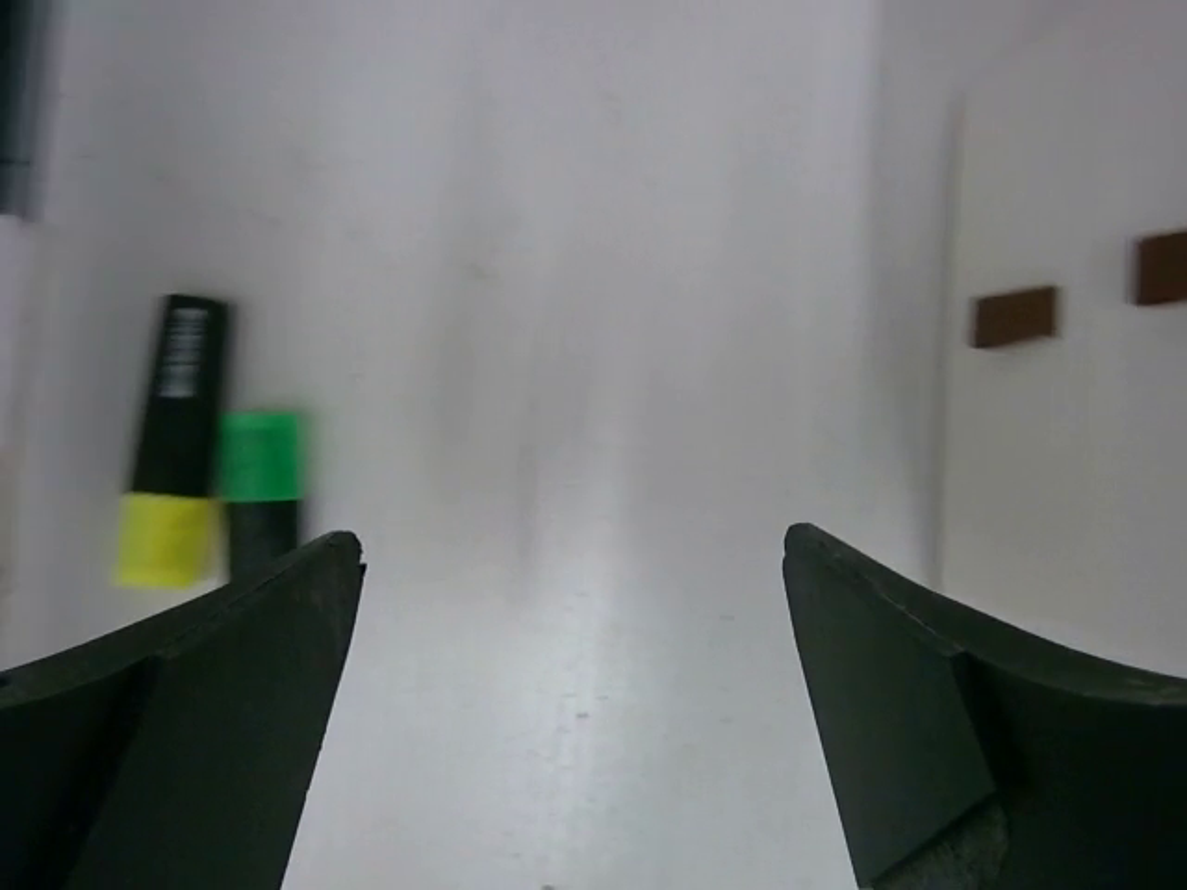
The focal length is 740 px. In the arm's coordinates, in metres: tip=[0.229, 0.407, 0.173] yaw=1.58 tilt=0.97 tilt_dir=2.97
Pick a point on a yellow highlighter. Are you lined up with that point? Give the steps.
Yellow highlighter: pixel (167, 510)
Going straight down, the gripper lands at: (495, 525)
Offset right in the image ≈ -0.115 m
Offset up in the image ≈ 0.007 m
Image right, in the arm's axes = (cos(yaw), sin(yaw)) = (cos(1.58), sin(1.58)) = (-0.009, 1.000)
Image up, in the arm's axes = (-sin(yaw), cos(yaw)) = (-1.000, -0.009)
Move = offset right × image right + offset up × image up = -0.115 × (-0.009, 1.000) + 0.007 × (-1.000, -0.009) = (-0.006, -0.115) m
Target = tip + move = (0.229, 0.407) + (-0.006, -0.115) = (0.223, 0.292) m
Distance to move = √((-0.006)² + (-0.115)²) = 0.115 m
Lined up (within 0.02 m)? 0.115 ≥ 0.02, so no
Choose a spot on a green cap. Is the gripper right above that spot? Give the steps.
Green cap: pixel (262, 462)
Going straight down, the gripper lands at: (495, 525)
Offset right in the image ≈ -0.084 m
Offset up in the image ≈ 0.024 m
Image right, in the arm's axes = (cos(yaw), sin(yaw)) = (cos(1.58), sin(1.58)) = (-0.009, 1.000)
Image up, in the arm's axes = (-sin(yaw), cos(yaw)) = (-1.000, -0.009)
Move = offset right × image right + offset up × image up = -0.084 × (-0.009, 1.000) + 0.024 × (-1.000, -0.009) = (-0.023, -0.084) m
Target = tip + move = (0.229, 0.407) + (-0.023, -0.084) = (0.206, 0.323) m
Distance to move = √((-0.023)² + (-0.084)²) = 0.087 m
Lined up (within 0.02 m)? 0.087 ≥ 0.02, so no
